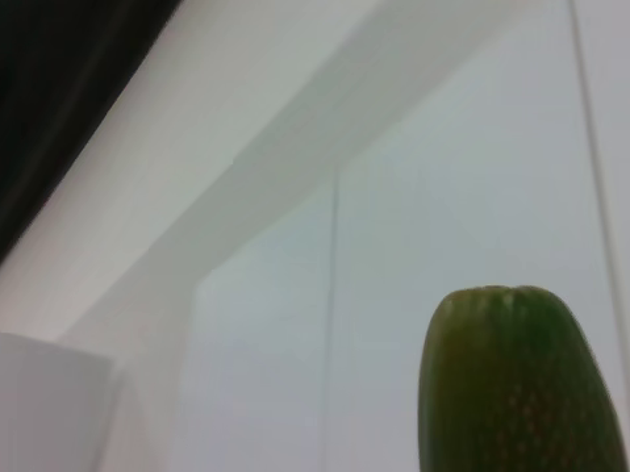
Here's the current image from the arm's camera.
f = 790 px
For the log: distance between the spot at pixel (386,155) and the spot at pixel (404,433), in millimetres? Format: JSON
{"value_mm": 288}

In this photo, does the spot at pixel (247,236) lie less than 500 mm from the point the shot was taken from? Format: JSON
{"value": false}

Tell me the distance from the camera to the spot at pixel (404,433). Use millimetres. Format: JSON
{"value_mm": 676}

